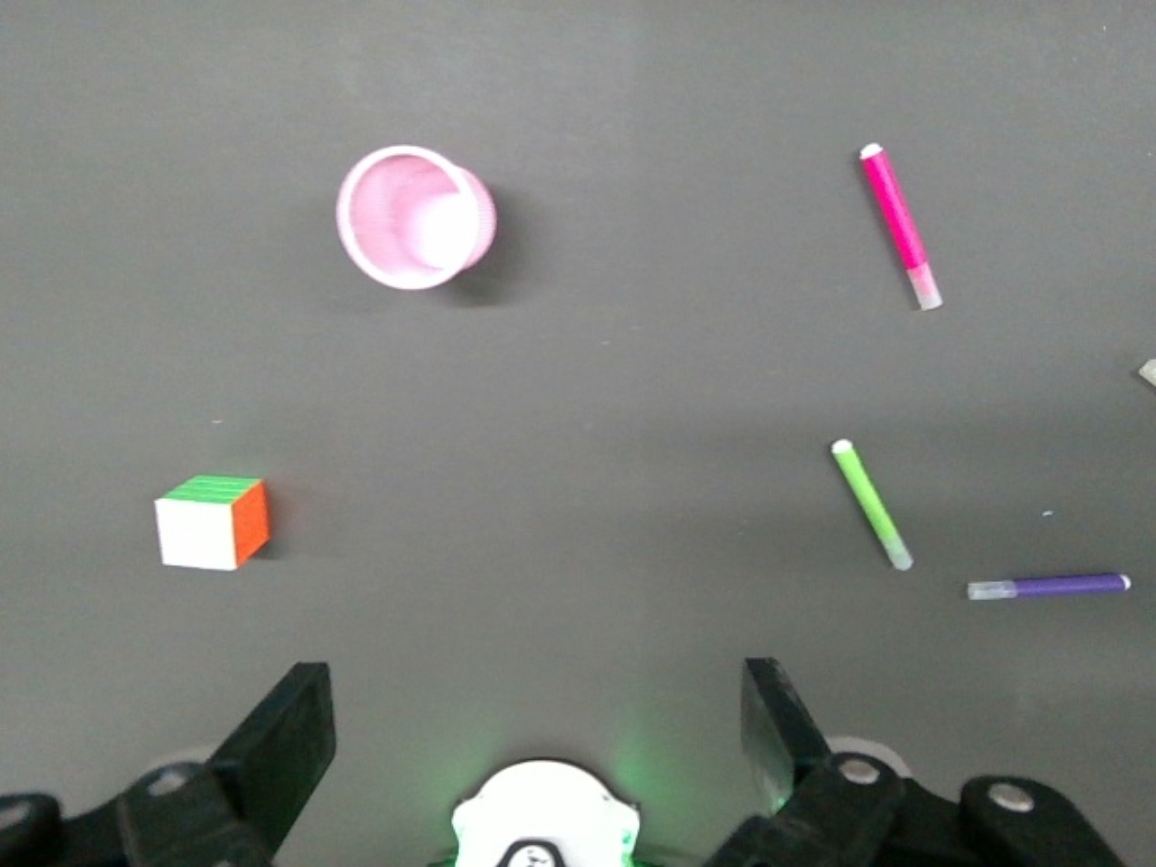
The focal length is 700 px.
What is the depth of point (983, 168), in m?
0.52
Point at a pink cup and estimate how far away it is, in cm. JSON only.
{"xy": [416, 215], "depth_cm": 54.4}
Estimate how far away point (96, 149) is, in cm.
54.4
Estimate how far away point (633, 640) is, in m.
0.65
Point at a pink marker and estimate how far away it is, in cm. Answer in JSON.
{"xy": [873, 158], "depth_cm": 51.1}
